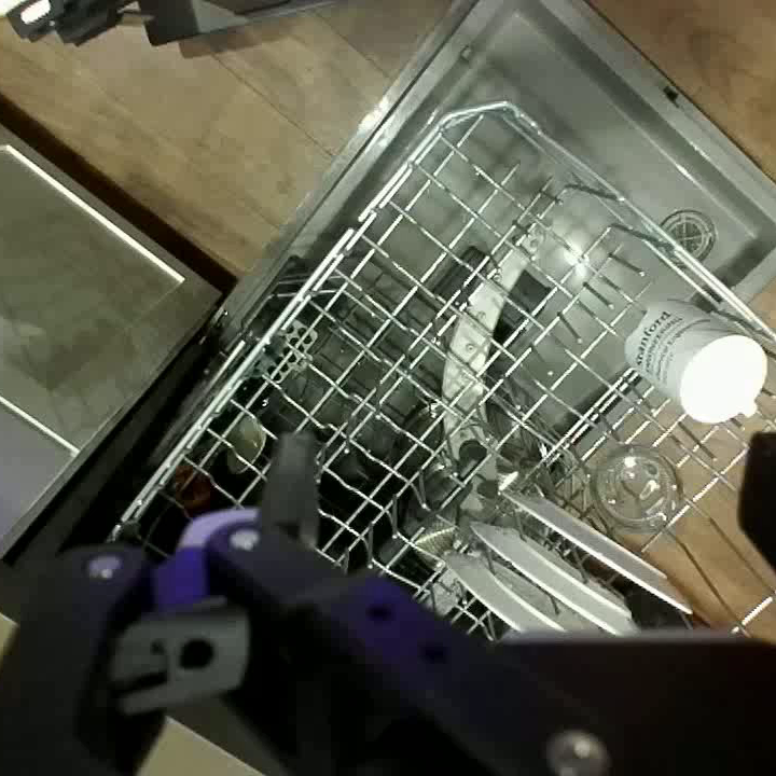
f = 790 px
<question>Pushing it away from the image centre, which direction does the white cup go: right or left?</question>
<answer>right</answer>
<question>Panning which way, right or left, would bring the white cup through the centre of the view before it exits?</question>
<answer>right</answer>
